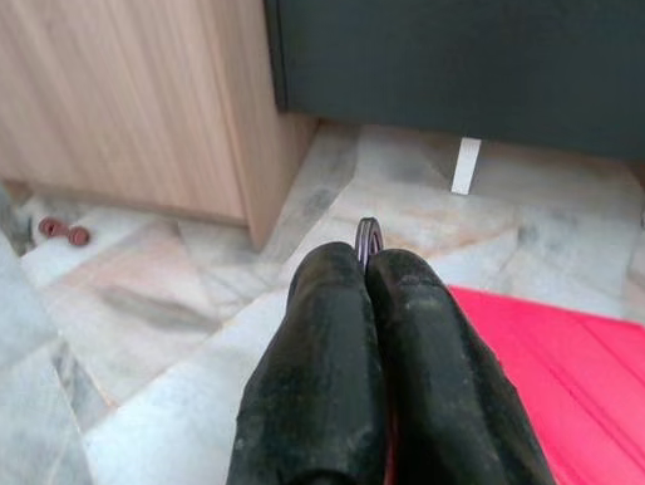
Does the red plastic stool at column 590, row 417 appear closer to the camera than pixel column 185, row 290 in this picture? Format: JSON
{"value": true}
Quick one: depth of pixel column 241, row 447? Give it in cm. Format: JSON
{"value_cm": 6.1}
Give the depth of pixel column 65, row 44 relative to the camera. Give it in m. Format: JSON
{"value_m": 0.761}
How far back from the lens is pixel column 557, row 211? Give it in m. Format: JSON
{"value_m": 1.077}
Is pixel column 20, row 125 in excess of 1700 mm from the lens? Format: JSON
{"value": false}
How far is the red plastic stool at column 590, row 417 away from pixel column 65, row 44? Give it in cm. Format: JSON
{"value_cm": 81.5}
